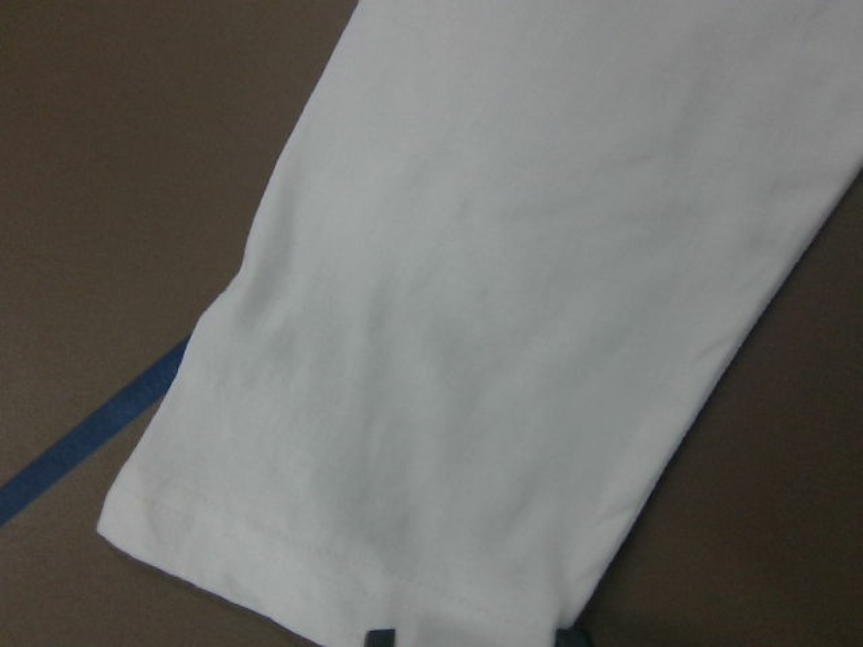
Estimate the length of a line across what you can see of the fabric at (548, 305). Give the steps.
Physical size ≈ 14.1 cm
Edges: (277, 166), (711, 388)
Size in pixels = √((711 − 277)² + (388 − 166)²) = 487 px
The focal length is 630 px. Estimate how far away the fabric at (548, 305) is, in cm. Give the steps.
Depth = focal length × physical size ÷ size in pixels = 630 × 14.1 ÷ 487 = 18.2 cm
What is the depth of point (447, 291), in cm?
18.0
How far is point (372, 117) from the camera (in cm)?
19.5
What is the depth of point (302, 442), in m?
0.17
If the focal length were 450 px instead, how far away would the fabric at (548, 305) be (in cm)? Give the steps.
Depth = focal length × physical size ÷ size in pixels = 450 × 14.1 ÷ 487 = 13.0 cm
